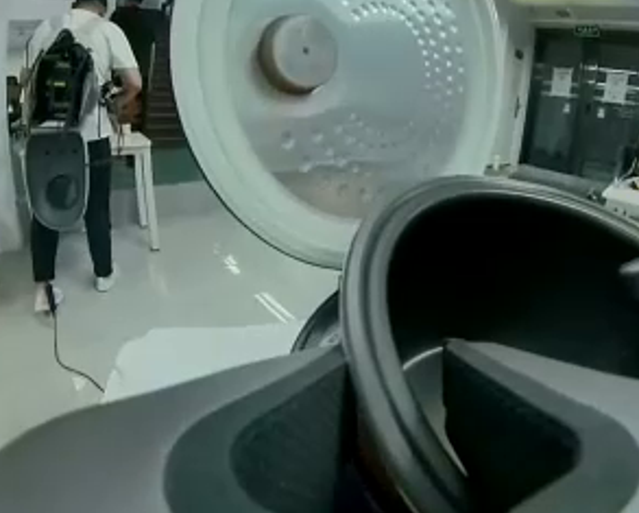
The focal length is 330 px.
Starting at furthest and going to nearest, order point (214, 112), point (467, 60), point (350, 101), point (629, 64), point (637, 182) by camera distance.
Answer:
point (629, 64), point (637, 182), point (467, 60), point (350, 101), point (214, 112)

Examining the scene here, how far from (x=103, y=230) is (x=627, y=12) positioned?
5750mm

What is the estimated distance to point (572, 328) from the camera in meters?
0.14

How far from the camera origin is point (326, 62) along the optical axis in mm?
157

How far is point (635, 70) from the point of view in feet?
8.72

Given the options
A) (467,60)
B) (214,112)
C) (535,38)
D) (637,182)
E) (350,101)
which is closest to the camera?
(214,112)

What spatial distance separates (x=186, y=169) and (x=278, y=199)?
12.223ft

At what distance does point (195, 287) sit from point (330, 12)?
6.619ft

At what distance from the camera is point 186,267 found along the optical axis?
2.18 metres

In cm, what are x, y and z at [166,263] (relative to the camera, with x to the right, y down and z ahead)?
(-101.1, 6.6, 219.4)

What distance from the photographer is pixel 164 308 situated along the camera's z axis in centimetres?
180.7

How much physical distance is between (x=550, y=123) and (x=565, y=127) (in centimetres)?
25.4

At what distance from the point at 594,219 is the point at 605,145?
530.7 cm

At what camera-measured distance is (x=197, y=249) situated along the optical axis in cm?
237.8

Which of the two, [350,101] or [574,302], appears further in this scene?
[350,101]

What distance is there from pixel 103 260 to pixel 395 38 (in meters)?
2.09

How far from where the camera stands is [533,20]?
10.461ft

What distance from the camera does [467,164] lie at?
9.96 inches

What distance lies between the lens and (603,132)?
3.36 metres

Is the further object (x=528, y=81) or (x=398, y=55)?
(x=528, y=81)

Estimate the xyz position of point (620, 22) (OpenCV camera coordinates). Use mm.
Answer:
(3731, -2847, 2339)

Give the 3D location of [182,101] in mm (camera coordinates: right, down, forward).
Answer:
(-60, -62, 128)

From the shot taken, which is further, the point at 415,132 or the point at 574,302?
the point at 415,132
